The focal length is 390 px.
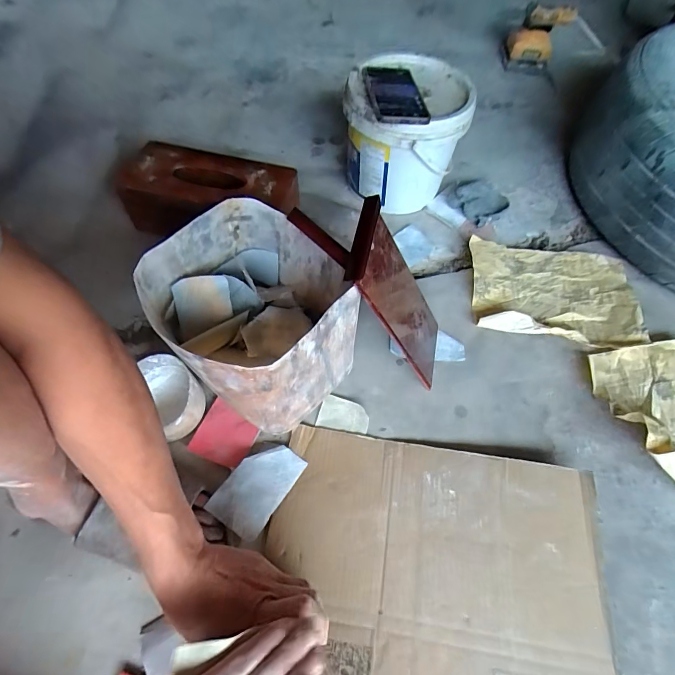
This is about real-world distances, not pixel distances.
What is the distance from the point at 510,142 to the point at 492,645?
845 millimetres

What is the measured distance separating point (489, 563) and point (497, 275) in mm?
424

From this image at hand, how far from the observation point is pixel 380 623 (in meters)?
0.421

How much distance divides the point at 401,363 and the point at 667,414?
0.375 m

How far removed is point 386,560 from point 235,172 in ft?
1.926

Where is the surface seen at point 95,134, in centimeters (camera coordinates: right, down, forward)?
(-49.5, -41.5, 79.9)

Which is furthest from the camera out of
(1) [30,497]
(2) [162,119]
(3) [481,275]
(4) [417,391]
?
(2) [162,119]

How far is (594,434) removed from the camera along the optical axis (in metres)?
0.537

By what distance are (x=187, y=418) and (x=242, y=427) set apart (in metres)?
0.070

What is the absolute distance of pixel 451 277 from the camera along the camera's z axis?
66.7 cm

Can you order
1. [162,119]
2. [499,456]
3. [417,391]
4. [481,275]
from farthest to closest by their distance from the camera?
[162,119] → [481,275] → [417,391] → [499,456]

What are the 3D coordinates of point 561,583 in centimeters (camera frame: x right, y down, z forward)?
(25.0, 27.4, 43.6)

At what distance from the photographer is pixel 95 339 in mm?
277

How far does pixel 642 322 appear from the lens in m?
0.602

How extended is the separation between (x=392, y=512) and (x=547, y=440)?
23.5 centimetres

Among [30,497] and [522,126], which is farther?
[522,126]

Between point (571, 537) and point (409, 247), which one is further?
point (409, 247)

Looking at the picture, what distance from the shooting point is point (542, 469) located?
48.8 centimetres

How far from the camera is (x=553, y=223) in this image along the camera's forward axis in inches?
28.63

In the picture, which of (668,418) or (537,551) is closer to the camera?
(537,551)

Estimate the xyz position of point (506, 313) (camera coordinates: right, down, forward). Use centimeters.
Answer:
(25.5, -3.6, 59.1)

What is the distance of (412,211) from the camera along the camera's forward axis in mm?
722

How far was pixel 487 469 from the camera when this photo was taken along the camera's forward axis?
0.493 meters
